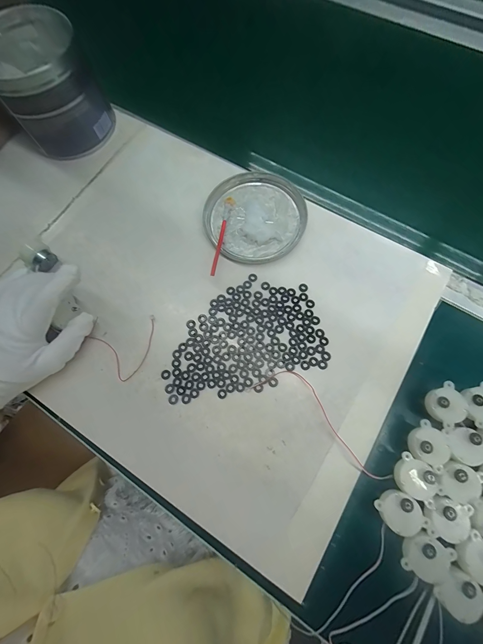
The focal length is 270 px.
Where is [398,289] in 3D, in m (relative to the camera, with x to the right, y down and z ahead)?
(0.189, -0.039, 0.318)

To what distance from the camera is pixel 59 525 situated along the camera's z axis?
22.1 centimetres

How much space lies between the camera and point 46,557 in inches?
7.74

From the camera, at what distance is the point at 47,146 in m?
0.383

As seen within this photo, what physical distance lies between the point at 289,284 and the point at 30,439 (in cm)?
41.8

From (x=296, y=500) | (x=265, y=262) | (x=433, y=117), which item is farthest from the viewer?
(x=433, y=117)

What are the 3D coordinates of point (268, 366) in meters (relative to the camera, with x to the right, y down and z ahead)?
(0.029, 0.050, 0.296)

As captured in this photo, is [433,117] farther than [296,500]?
Yes

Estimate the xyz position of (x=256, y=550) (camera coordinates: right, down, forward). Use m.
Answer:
(0.014, 0.212, 0.247)

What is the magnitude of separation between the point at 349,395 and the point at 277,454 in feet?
0.321

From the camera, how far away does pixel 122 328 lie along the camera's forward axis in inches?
12.33

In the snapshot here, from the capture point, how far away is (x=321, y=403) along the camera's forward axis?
0.282 m

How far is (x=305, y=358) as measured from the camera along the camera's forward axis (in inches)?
11.69

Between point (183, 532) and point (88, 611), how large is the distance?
0.366ft

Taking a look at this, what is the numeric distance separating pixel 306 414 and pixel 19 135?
525 millimetres

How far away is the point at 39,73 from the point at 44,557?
0.474m

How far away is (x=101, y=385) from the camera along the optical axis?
291 millimetres

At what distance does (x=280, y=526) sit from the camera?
0.830 ft

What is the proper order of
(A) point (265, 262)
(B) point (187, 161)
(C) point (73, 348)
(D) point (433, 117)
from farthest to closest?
(D) point (433, 117) > (B) point (187, 161) > (A) point (265, 262) > (C) point (73, 348)

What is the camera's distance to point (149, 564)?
22.9 cm

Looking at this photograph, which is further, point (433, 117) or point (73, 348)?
point (433, 117)

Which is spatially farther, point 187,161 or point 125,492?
point 187,161

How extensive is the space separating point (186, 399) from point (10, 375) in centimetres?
17.2
